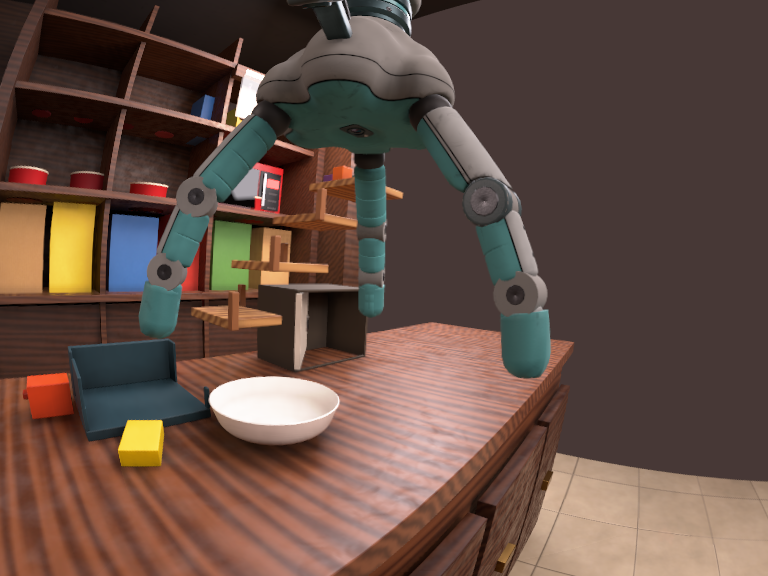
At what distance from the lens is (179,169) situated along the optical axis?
2054mm

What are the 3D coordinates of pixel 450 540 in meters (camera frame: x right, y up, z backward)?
(0.097, -0.368, -0.433)

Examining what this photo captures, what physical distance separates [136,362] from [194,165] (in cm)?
195.7

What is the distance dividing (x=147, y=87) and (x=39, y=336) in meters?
1.65

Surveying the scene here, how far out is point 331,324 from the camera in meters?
1.00

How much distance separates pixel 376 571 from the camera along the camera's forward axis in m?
0.32

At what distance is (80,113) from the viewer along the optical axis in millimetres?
1281

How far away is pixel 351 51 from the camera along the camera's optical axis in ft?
0.47

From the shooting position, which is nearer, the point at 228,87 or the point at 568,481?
the point at 568,481

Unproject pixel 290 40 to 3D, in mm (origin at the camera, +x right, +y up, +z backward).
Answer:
(-768, 2032, -2423)

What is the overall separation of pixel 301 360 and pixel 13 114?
1981mm

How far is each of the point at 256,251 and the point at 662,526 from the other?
2.88 m

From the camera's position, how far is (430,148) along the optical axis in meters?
0.16

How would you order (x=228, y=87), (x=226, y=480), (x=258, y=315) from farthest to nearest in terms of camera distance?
(x=228, y=87)
(x=258, y=315)
(x=226, y=480)

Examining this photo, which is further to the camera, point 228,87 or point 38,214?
point 228,87

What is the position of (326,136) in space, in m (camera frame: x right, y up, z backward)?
(-0.035, 0.093, -0.207)

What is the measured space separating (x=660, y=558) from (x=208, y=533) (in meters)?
1.72

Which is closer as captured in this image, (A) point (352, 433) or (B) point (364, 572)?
(B) point (364, 572)

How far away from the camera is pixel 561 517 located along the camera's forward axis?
1.33m

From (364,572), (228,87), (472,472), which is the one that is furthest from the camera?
(228,87)

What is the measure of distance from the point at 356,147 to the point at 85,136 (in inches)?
90.61

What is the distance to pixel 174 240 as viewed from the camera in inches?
6.29

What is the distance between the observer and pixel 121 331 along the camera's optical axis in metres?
1.52
